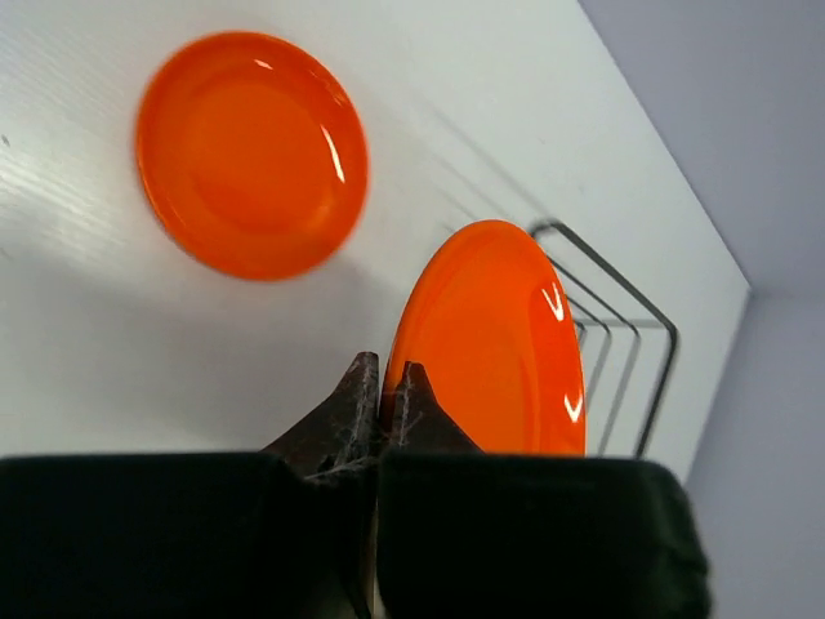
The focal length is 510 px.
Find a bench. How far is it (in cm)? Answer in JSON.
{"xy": [103, 335], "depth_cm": 28.9}
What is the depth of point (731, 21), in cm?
46.4
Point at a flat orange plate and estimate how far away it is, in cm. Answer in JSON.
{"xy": [252, 154], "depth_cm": 32.2}
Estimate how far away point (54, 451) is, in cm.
28.2
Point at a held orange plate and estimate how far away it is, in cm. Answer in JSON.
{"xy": [496, 348], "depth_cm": 19.6}
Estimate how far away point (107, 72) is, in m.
0.27
